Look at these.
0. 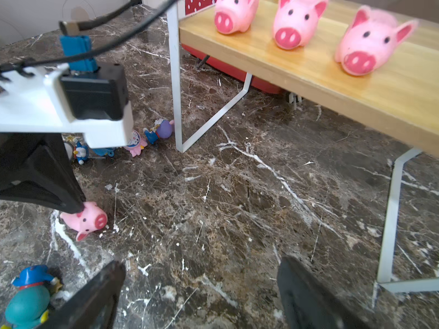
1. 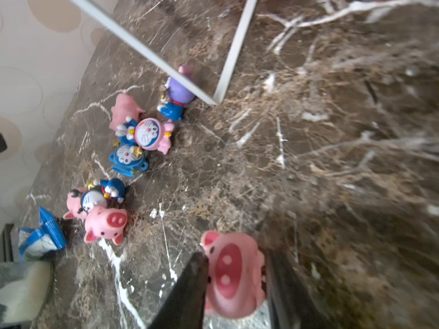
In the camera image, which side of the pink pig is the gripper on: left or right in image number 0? left
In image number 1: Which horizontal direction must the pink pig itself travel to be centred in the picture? right
